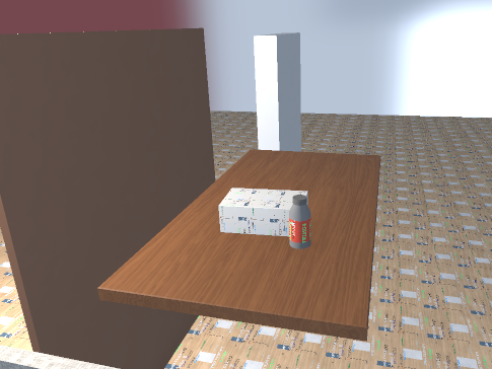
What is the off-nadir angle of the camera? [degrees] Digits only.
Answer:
69
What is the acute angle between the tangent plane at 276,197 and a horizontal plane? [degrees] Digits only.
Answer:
0
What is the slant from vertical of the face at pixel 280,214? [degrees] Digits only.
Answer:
1
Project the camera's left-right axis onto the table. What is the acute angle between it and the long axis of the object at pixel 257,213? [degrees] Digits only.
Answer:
14
